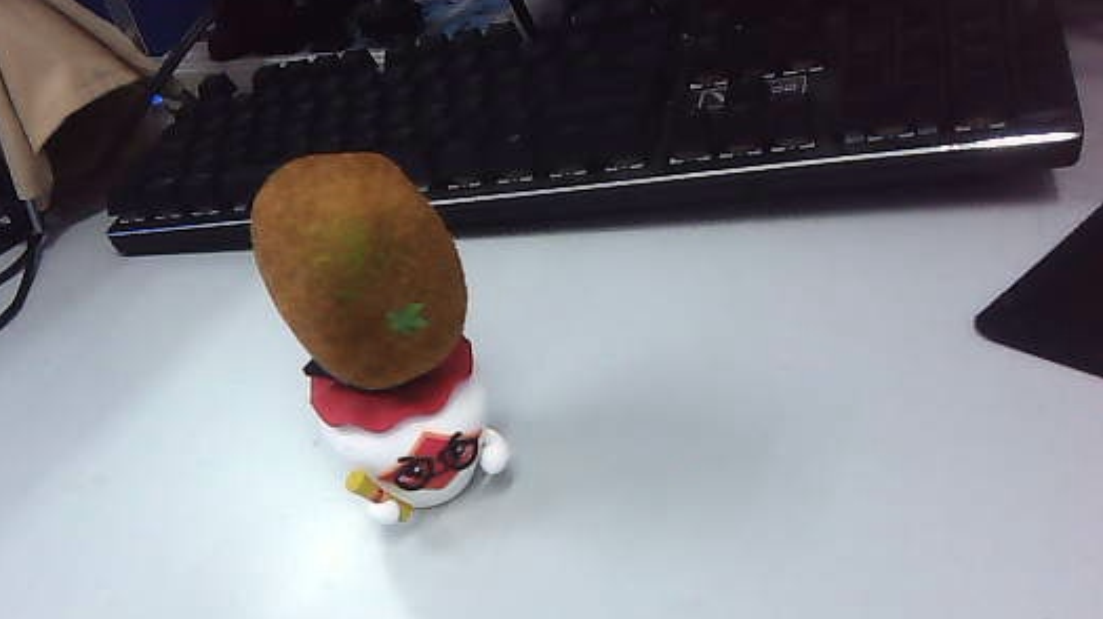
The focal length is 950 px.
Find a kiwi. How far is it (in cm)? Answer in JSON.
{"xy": [354, 251], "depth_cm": 23.6}
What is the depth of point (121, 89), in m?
0.554
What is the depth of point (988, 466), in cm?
26.2
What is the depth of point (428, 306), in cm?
24.7
